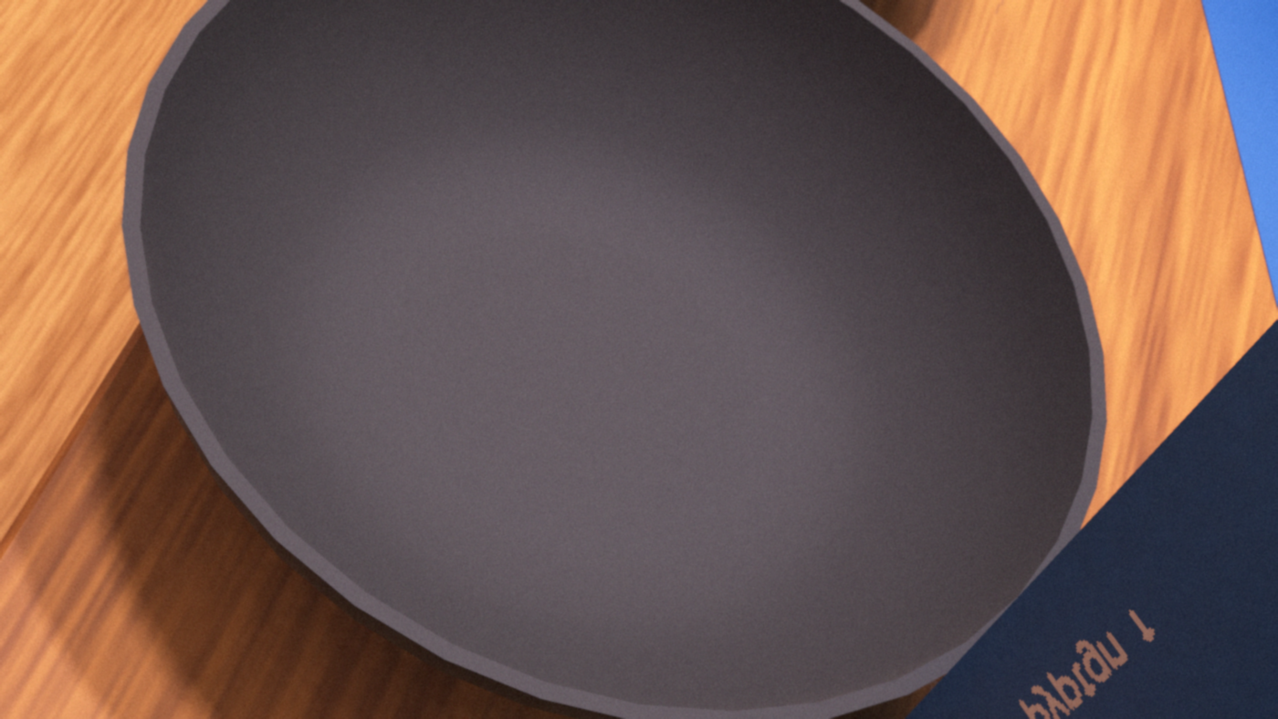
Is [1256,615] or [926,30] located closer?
[1256,615]

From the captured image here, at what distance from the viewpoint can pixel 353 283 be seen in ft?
1.371

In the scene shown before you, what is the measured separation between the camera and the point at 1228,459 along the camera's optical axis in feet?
0.921

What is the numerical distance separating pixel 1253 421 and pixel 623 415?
6.55 inches

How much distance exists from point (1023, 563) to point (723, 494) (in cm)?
6.2

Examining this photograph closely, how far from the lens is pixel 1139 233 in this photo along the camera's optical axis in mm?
502

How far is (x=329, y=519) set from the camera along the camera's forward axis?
1.235ft

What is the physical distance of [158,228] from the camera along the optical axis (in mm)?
373

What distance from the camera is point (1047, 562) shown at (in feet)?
1.242

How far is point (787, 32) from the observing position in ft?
1.479

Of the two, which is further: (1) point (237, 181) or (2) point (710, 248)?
(2) point (710, 248)

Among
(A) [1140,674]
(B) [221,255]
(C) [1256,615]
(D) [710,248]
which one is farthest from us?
(D) [710,248]

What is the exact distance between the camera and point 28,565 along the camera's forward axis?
1.211 ft

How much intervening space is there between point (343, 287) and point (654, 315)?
0.063m

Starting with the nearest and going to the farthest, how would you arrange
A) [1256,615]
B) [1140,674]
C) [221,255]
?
[1256,615] → [1140,674] → [221,255]

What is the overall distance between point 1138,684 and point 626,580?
11.7cm

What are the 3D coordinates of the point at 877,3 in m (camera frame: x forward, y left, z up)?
(0.519, -0.057, 0.085)

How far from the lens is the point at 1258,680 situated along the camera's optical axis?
28.8 centimetres

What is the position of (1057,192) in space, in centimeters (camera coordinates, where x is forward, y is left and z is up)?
(50.1, -9.6, 3.8)

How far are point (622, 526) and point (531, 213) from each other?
2.86 inches

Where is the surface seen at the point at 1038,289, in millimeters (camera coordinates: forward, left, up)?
(426, -78, 14)

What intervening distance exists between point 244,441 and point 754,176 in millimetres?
133
